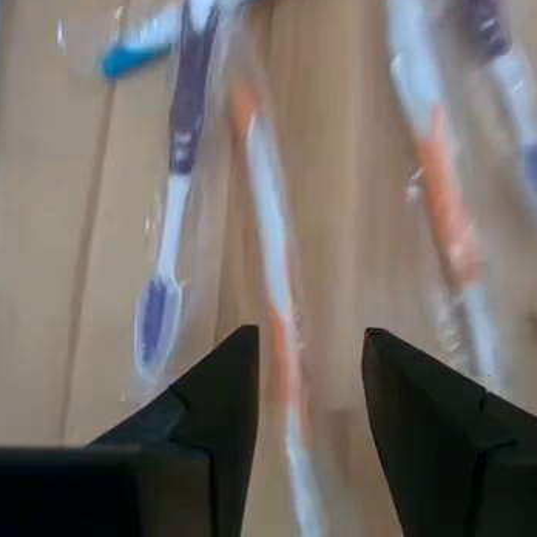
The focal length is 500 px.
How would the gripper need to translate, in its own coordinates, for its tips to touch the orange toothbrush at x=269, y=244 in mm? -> 10 left, then 3 up, then 59 forward
